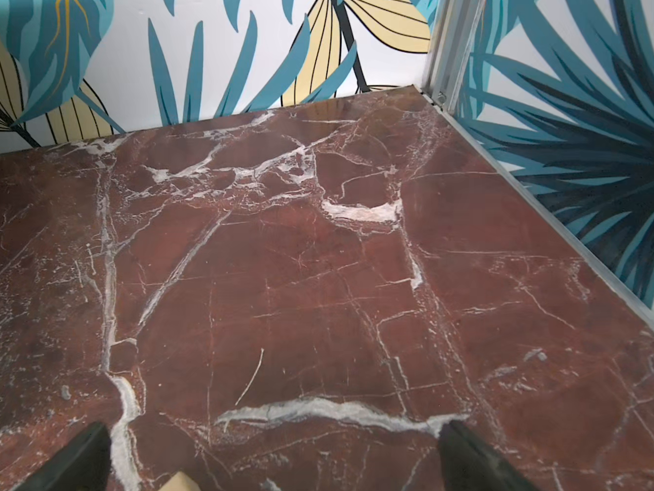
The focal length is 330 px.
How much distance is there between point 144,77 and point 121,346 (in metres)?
0.314

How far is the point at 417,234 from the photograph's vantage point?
0.268 m

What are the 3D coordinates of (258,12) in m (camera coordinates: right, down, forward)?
(-0.078, -0.243, 0.365)

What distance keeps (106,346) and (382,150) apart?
0.285 metres

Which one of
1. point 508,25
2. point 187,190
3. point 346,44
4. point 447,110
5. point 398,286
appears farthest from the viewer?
point 447,110

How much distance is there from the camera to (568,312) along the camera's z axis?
0.229 metres

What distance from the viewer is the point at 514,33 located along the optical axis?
1.195ft

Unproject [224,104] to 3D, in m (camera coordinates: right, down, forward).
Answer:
(-0.135, -0.170, 0.414)

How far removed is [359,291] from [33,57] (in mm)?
421

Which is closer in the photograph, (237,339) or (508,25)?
(237,339)

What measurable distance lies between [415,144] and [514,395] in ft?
0.745

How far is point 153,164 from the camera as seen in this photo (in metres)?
0.322

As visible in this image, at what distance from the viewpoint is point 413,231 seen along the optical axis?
0.887ft

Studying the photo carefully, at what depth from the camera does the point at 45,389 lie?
6.88 inches

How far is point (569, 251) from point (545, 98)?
0.158 metres

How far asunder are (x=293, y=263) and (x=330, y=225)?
4.7 centimetres

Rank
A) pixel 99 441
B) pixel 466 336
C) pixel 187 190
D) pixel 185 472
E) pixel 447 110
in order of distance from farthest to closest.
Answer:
pixel 447 110, pixel 187 190, pixel 466 336, pixel 185 472, pixel 99 441

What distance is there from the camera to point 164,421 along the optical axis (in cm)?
17.0

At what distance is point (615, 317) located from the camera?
8.99 inches

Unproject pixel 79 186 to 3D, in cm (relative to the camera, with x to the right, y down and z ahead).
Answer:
(-24.8, -5.5, 29.7)

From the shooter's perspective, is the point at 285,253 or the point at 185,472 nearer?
the point at 185,472

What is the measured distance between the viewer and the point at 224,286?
0.750 ft

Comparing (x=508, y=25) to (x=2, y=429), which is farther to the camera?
(x=508, y=25)
